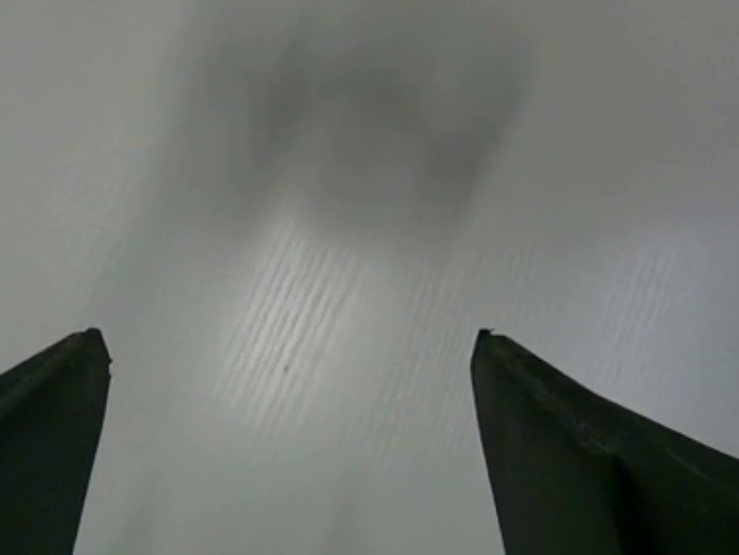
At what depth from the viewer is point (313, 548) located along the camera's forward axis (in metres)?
0.333

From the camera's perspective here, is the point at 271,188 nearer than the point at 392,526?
No

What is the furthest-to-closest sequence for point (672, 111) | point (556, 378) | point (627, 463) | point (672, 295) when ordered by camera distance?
point (672, 111) → point (672, 295) → point (556, 378) → point (627, 463)

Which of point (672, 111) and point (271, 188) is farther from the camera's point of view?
point (672, 111)

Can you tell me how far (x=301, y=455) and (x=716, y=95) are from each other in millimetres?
288

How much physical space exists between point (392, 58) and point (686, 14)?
0.169 meters

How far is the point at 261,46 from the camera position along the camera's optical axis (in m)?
0.388

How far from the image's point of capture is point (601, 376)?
0.371m

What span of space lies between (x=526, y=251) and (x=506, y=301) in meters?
0.027

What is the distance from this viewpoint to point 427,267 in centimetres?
37.1

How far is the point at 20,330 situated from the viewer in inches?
13.25

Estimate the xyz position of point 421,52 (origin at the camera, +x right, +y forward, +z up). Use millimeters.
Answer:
(27, 401, 117)

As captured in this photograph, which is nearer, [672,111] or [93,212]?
[93,212]

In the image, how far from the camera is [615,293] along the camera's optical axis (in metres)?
0.382

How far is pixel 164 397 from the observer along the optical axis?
0.339 meters

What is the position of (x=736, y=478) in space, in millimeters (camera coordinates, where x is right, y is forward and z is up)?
(38, 83, -21)

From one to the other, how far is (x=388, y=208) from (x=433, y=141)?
0.142ft

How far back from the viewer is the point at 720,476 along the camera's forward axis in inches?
3.28

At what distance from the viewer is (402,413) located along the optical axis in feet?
1.157

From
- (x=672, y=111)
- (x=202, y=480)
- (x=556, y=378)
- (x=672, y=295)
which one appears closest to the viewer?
(x=556, y=378)

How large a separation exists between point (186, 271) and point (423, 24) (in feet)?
0.589

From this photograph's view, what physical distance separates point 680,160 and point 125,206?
280 mm

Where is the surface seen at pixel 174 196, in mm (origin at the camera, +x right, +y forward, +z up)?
(-92, 362, 39)
